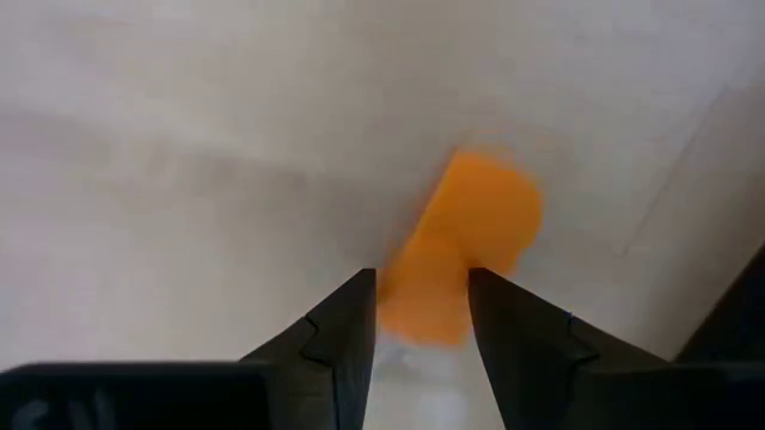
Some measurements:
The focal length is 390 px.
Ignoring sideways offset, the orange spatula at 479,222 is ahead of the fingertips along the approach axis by 0.5 cm.
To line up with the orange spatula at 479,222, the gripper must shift right.
